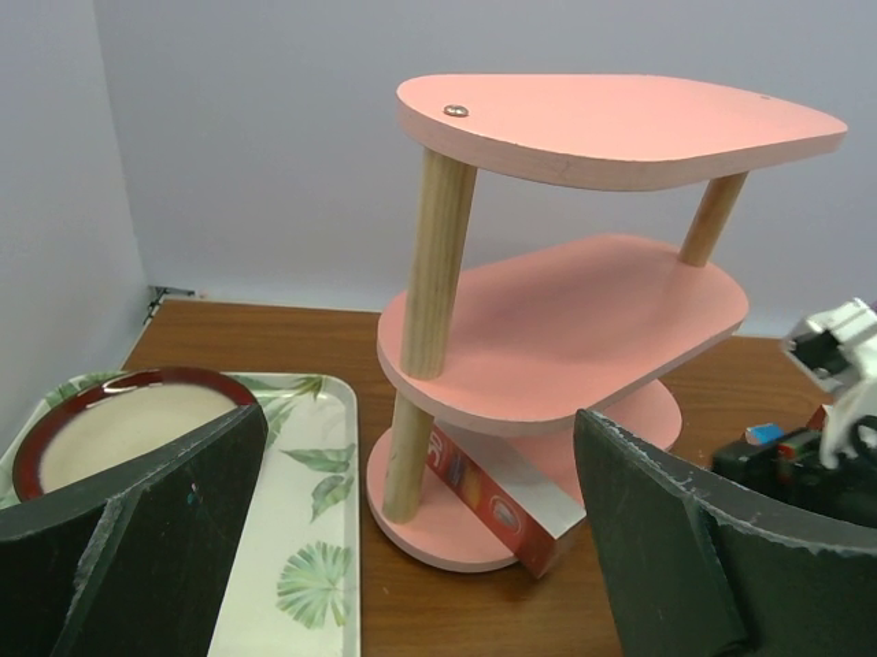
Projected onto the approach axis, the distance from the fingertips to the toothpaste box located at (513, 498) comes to 10.2 centimeters.
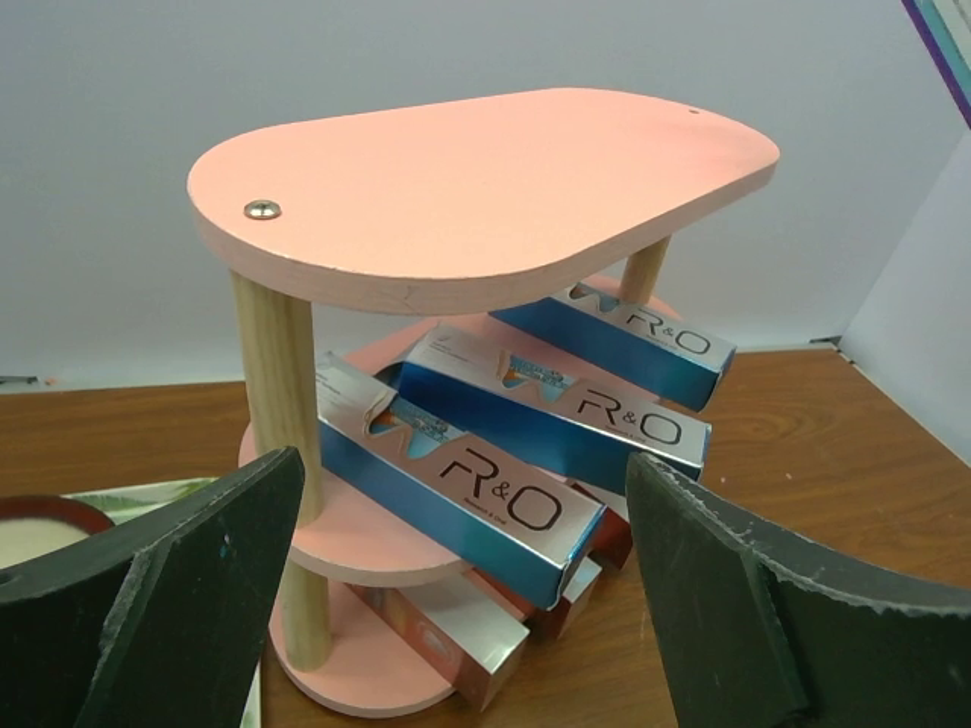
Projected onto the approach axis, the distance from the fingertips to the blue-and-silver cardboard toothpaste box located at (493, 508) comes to 5.9 centimeters.
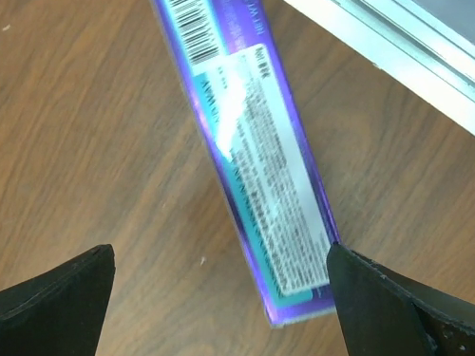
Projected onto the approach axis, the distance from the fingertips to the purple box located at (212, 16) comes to 9.6 centimeters.
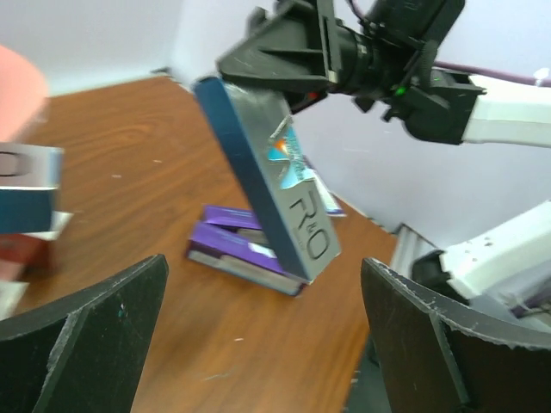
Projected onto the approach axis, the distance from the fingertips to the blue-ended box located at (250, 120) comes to 12.8 centimeters.
